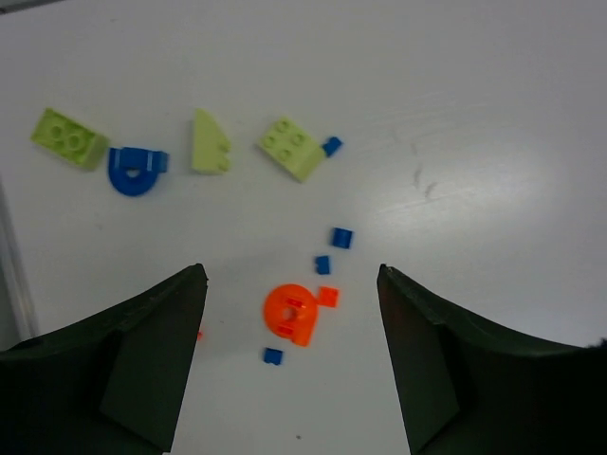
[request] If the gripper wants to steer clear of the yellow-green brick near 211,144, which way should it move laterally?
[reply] right
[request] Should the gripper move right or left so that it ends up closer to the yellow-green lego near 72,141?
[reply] left
